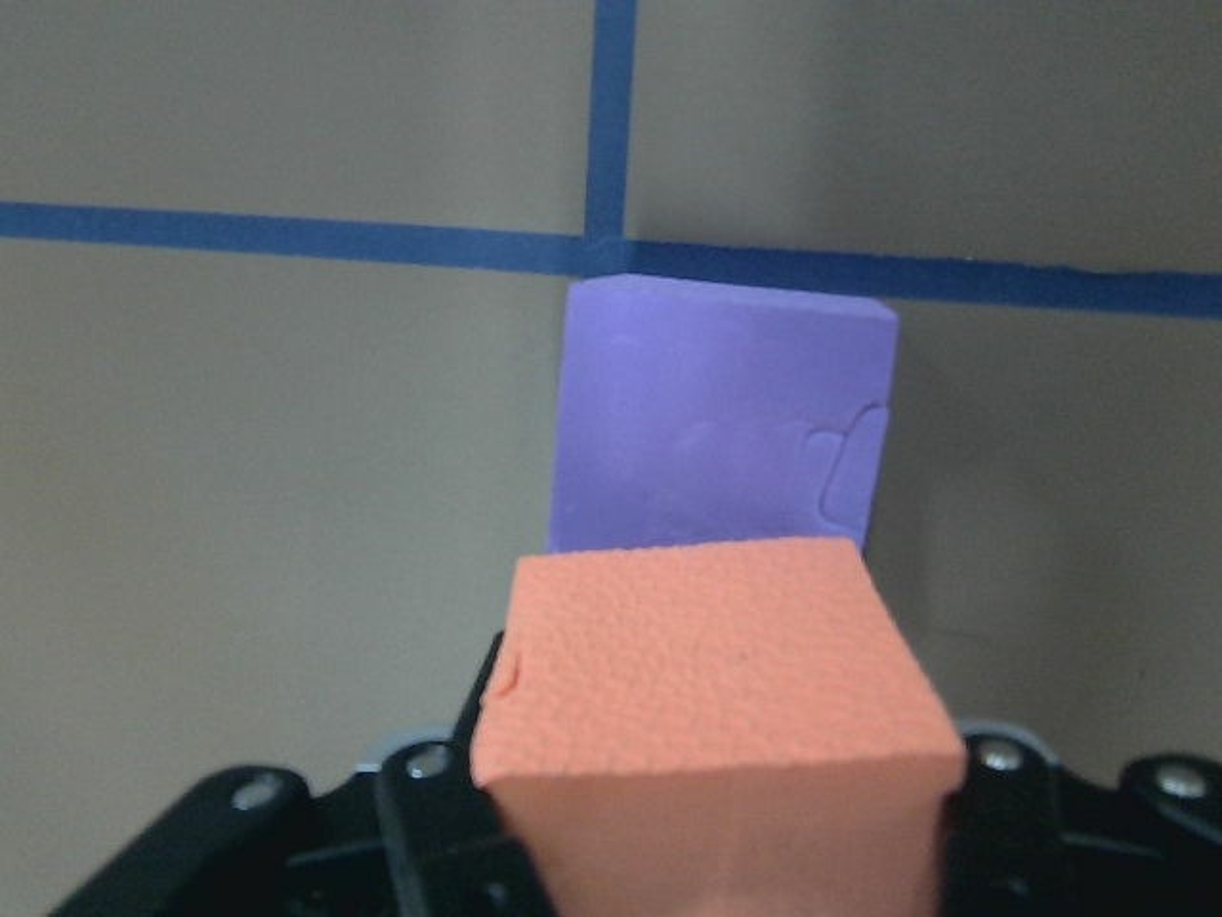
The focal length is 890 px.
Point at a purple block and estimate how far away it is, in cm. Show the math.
Location: (722, 419)
Opposite edges: (558, 410), (883, 435)
Apparent span = √((883 − 558)² + (435 − 410)²) = 326 px
True span ≈ 5.9 cm
Distance from the camera = focal length × true span ÷ apparent span = 890 × 5.9 ÷ 326 = 16.1 cm
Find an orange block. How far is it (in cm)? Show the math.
Location: (715, 736)
Opposite edges: (478, 727), (951, 727)
Apparent span = 951 − 478 = 473 px
True span ≈ 5.8 cm
Distance from the camera = focal length × true span ÷ apparent span = 890 × 5.8 ÷ 473 = 10.9 cm
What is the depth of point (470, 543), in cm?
24.2
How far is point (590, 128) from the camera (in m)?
0.213
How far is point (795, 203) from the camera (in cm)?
20.8
